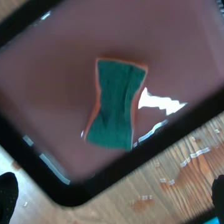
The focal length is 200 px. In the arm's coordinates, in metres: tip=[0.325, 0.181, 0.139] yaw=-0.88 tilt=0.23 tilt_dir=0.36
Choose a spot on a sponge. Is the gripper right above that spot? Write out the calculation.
Sponge: pixel (115, 103)
Going straight down, the gripper lands at: (105, 113)
Offset right in the image ≈ 0.011 m
Offset up in the image ≈ 0.012 m
Image right, in the arm's axes = (cos(yaw), sin(yaw)) = (cos(-0.88), sin(-0.88)) = (0.637, -0.771)
Image up, in the arm's axes = (-sin(yaw), cos(yaw)) = (0.771, 0.637)
Move = offset right · image right + offset up · image up = 0.011 · (0.637, -0.771) + 0.012 · (0.771, 0.637) = (0.016, -0.001) m
Goal = tip + move = (0.325, 0.181) + (0.016, -0.001) = (0.341, 0.180) m
Distance to move = √(0.016² + (-0.001)²) = 0.016 m
Lined up (within 0.02 m)? 0.016 < 0.02, so yes
